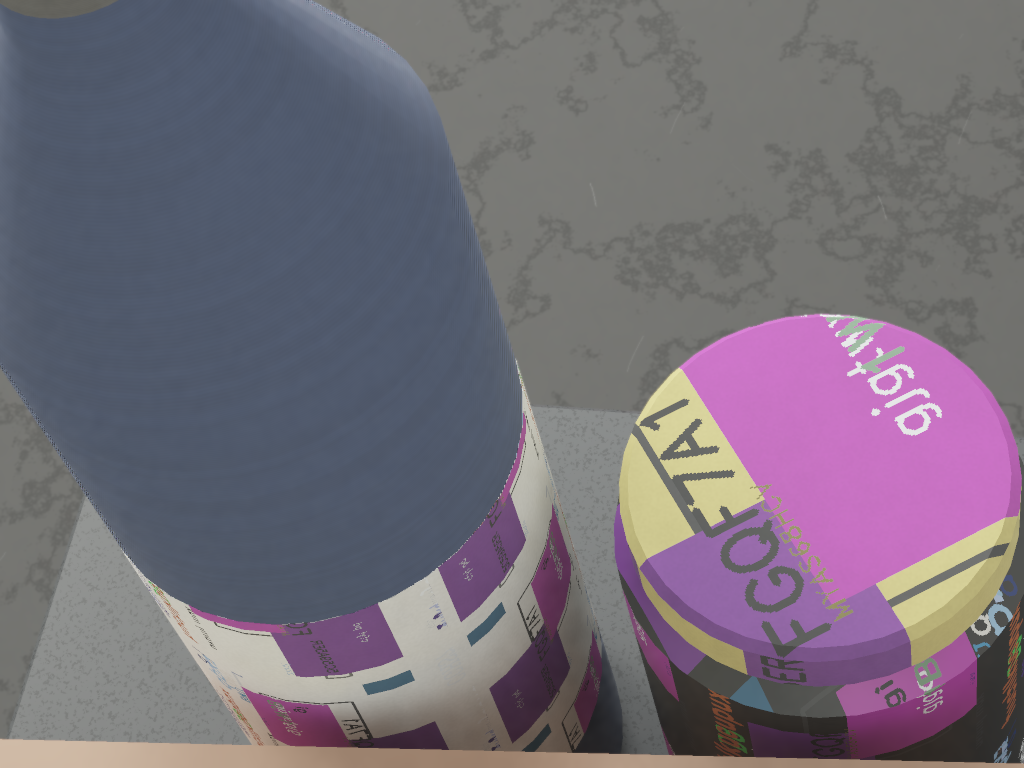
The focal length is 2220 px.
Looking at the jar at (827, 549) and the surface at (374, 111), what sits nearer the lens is the surface at (374, 111).
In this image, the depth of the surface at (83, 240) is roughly 35 cm.
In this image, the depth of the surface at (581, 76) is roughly 154 cm.
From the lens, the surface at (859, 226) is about 143 cm away.
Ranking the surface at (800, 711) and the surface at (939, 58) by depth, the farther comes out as the surface at (939, 58).
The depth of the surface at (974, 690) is 45 cm.
